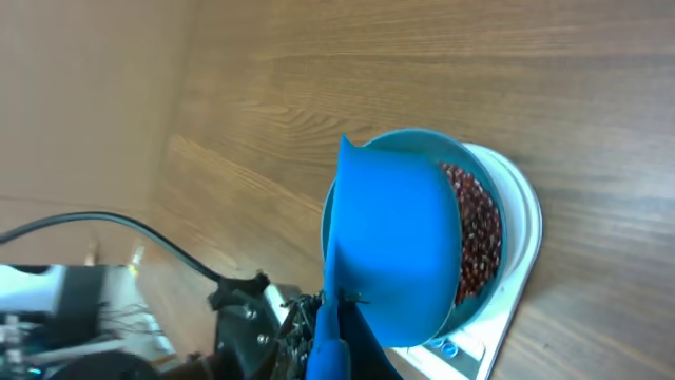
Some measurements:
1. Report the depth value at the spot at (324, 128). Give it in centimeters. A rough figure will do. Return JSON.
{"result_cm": 50}
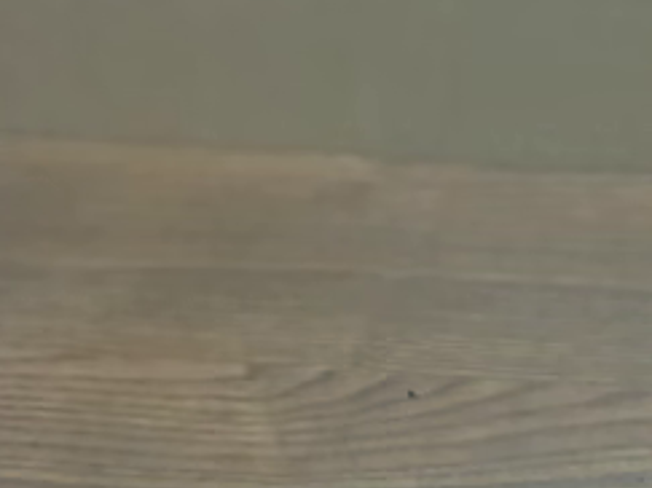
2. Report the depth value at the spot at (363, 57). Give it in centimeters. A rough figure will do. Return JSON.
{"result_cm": 60}
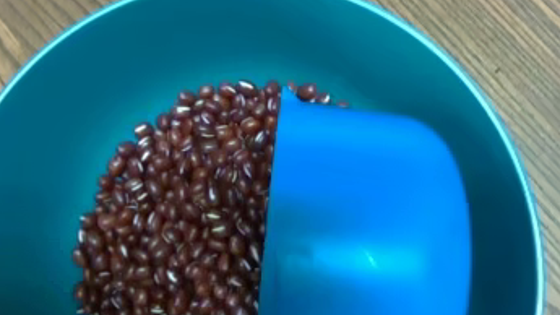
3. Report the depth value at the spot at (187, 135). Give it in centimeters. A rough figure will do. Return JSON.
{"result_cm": 20}
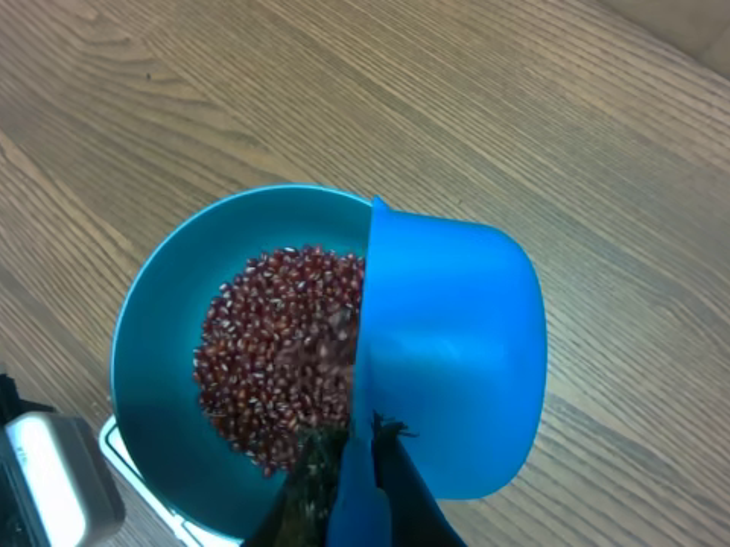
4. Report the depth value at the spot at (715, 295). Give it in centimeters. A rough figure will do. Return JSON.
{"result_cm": 32}
